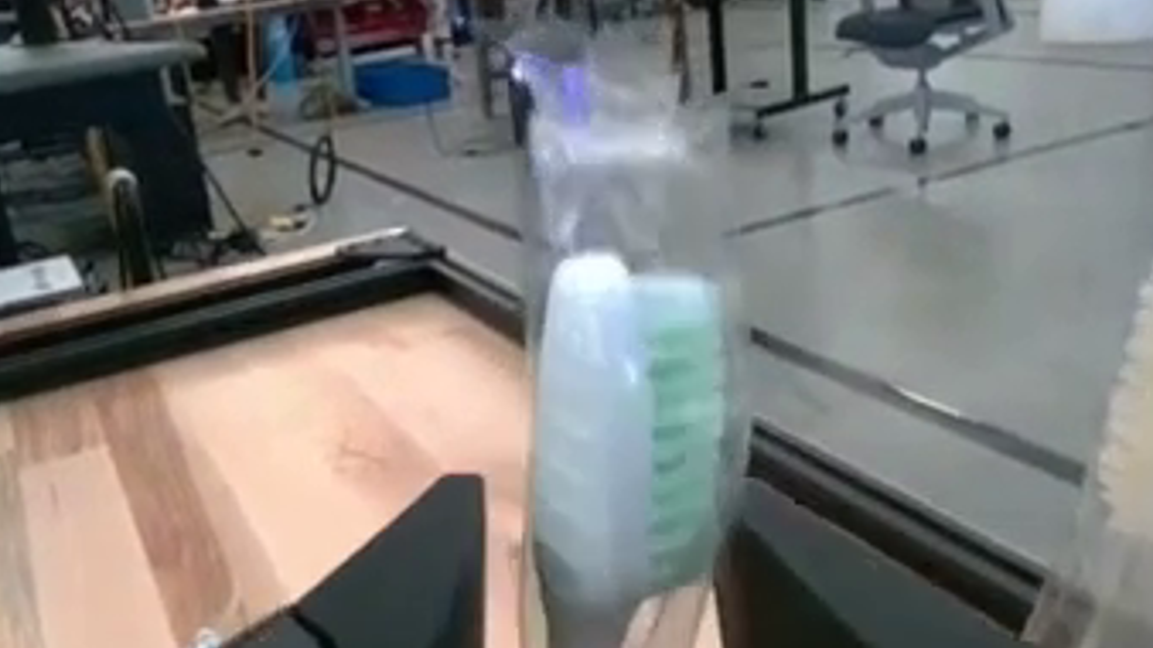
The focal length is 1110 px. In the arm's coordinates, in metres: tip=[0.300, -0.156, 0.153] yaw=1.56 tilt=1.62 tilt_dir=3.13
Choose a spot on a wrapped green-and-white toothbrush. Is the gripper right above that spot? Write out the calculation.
Wrapped green-and-white toothbrush: pixel (629, 482)
Where the gripper would land: below the image
Gap right in the image ≈ 0.002 m
Gap up in the image ≈ -0.015 m (as if seen from straight overhead; perspective puts the point's pixel above the landing spot)
Image right, in the arm's axes = (cos(yaw), sin(yaw)) = (cos(1.56), sin(1.56)) = (0.011, 1.000)
Image up, in the arm's axes = (-sin(yaw), cos(yaw)) = (-1.000, 0.011)
Move = gap right × image right + gap up × image up = 0.002 × (0.011, 1.000) + (-0.015) × (-1.000, 0.011) = (0.015, 0.002) m
Goal = tip + move = (0.300, -0.156) + (0.015, 0.002) = (0.315, -0.154) m
Length of the move = √(0.015² + 0.002²) = 0.015 m
Lined up (within 0.02 m)? 0.015 < 0.02, so yes
